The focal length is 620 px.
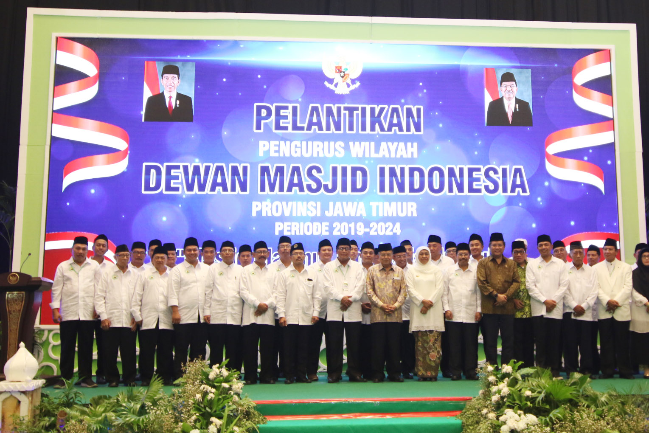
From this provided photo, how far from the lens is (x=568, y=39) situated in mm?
7695

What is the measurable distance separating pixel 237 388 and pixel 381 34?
4839 millimetres

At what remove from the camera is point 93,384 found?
223 inches

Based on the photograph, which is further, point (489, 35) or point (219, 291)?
point (489, 35)

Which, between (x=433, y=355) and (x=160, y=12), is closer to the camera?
(x=433, y=355)

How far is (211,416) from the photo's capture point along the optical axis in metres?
4.10

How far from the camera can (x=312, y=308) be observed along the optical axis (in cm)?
588

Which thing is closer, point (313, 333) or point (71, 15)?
point (313, 333)

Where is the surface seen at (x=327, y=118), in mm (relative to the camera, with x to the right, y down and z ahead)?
(36, -1182, 7441)

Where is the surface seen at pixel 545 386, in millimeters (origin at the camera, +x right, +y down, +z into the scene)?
(1482, 1145, 4156)

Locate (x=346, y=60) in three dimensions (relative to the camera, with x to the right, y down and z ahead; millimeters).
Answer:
(262, -1885, 7500)

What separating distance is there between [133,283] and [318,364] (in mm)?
1972

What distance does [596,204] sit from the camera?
7.46 metres

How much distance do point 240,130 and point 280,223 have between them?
1.21 metres

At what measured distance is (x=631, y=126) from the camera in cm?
758

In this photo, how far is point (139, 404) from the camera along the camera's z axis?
4.08 m

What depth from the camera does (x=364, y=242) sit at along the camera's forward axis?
675 cm

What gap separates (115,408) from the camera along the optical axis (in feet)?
13.7

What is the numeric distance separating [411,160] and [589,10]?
3.39 meters

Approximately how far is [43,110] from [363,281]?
14.0 feet

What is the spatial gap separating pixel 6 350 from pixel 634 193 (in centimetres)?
688
